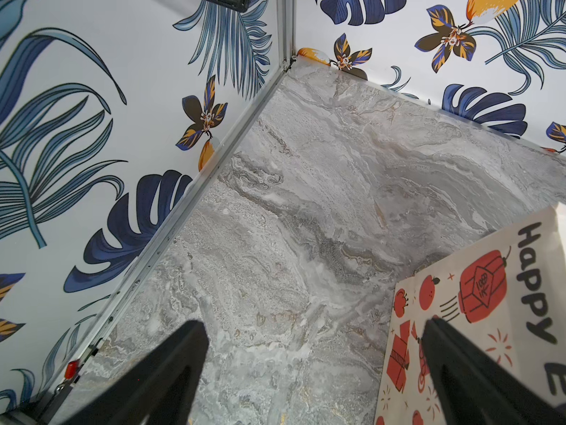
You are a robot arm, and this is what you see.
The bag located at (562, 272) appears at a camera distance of 13.7 cm.
